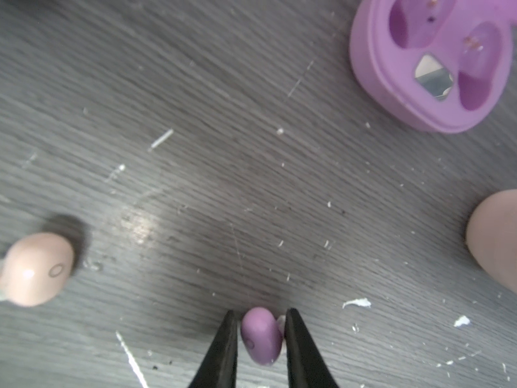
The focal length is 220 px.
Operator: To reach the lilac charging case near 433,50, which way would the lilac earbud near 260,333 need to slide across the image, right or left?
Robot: right
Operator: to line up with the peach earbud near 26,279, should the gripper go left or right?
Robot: left
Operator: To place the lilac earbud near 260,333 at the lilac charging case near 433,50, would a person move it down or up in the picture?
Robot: up
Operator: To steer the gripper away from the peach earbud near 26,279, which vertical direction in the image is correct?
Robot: down
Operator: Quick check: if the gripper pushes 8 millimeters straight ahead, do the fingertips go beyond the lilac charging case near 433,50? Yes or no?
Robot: no
